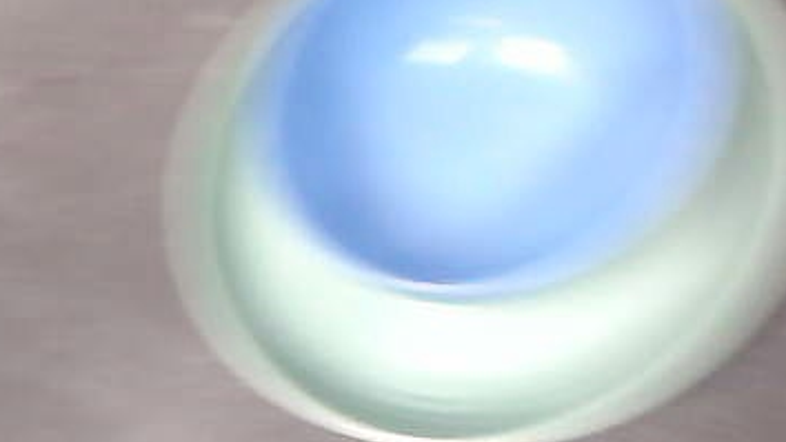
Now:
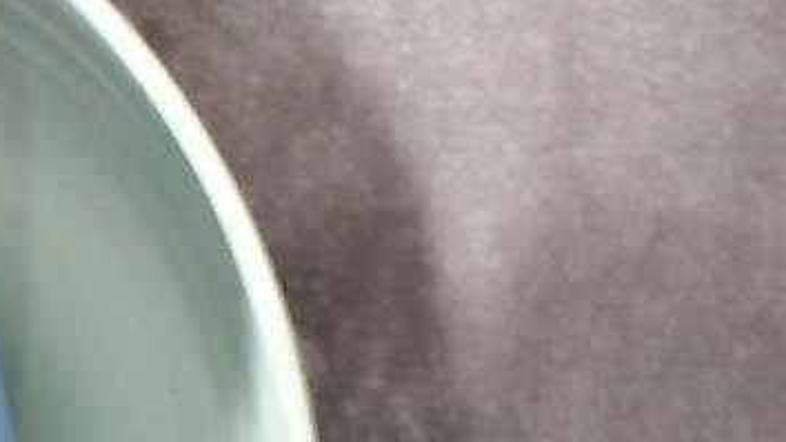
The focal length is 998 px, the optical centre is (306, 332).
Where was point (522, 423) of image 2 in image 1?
out of view
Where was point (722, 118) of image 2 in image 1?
out of view
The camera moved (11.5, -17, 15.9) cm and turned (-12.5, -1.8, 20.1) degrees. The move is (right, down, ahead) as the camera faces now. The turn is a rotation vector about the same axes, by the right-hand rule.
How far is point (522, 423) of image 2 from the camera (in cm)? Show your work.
Same point in image 1: out of view, so can't triangulate
Depth ≈ 13.5 cm
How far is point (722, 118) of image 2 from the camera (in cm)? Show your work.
Same point in image 1: out of view, so can't triangulate
Depth ≈ 12.8 cm
